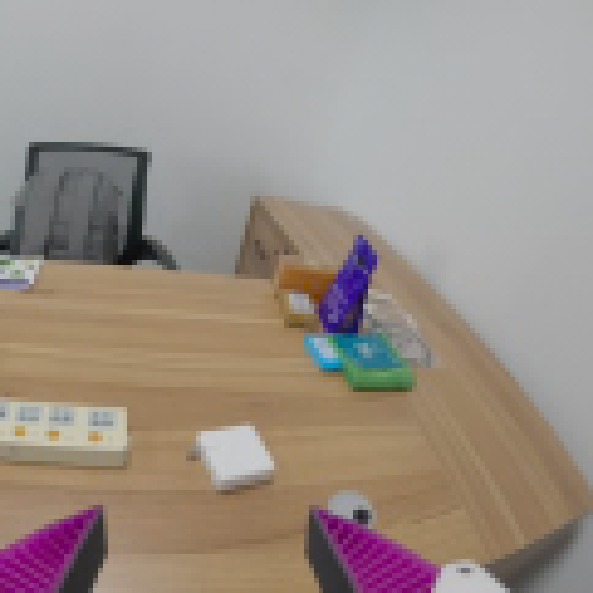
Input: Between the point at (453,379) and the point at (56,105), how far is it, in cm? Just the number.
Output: 177.0
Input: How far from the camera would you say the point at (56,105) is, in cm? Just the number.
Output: 148.7
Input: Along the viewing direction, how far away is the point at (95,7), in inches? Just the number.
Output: 52.5
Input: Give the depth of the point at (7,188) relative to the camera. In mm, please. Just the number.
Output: 1560
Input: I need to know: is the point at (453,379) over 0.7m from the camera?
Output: yes
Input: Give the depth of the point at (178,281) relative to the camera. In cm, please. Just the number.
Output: 87.7
